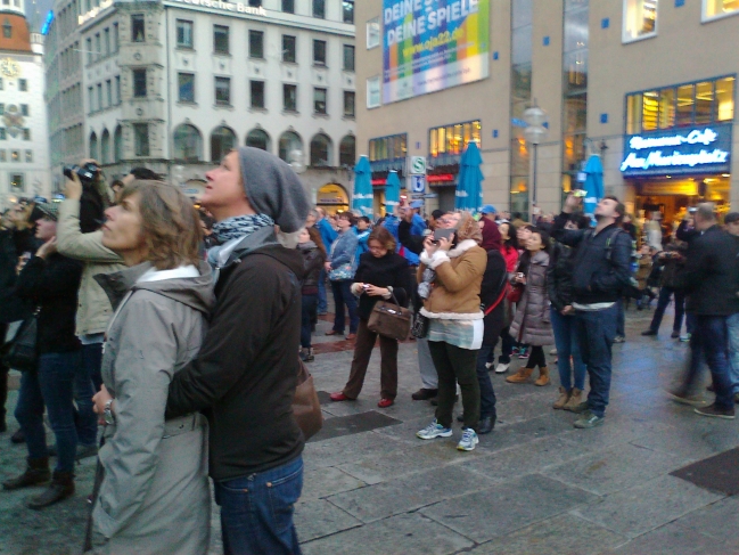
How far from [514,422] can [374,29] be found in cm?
3295

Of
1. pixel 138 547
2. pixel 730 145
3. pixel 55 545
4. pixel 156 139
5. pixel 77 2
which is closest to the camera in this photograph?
pixel 138 547

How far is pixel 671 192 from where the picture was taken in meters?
21.8

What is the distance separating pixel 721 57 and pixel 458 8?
13225 mm

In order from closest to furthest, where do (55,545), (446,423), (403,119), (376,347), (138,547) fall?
(138,547)
(55,545)
(446,423)
(376,347)
(403,119)

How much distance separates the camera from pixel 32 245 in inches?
209

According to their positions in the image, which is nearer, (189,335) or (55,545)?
(189,335)

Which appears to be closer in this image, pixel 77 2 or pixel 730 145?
pixel 730 145

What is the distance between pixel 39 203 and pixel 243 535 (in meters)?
3.09

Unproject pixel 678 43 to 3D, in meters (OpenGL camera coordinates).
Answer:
(9.76, 7.39, -20.74)

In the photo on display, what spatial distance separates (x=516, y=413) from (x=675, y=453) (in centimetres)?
148

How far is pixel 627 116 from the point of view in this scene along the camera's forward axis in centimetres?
2246

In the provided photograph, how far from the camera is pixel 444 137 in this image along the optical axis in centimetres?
3113

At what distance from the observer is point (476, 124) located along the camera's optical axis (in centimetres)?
2900

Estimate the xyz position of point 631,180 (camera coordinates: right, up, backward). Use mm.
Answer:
(9004, 3328, -22539)

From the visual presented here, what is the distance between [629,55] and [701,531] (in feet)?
71.1

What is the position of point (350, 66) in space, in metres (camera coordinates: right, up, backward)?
(-1.43, 15.61, -48.56)

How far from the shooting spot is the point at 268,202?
2.20 m

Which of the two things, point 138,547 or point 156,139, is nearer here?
point 138,547

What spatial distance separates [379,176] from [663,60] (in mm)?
18122

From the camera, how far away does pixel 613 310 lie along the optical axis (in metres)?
5.76

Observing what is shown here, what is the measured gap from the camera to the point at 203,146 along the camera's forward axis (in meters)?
43.3

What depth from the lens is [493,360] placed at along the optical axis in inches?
323
